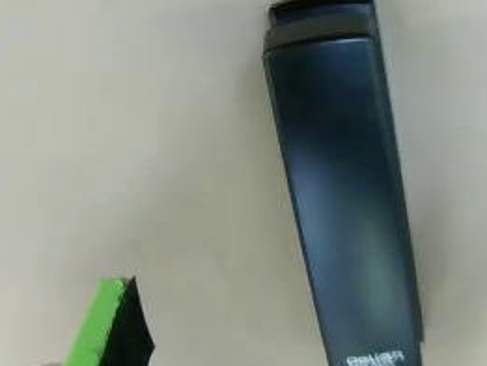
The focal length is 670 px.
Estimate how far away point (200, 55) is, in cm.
21.0
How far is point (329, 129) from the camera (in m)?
0.158
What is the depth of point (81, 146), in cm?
21.8
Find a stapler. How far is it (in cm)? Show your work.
Position in the image: (342, 185)
Opposite edges: (292, 198), (401, 181)
Apparent size = sqrt((401 - 292)^2 + (198 - 181)^2) = 110 px
Real size ≈ 2.7 cm
Distance from the camera = focal length * real size / apparent size = 670 * 2.7 / 110 = 16.4 cm
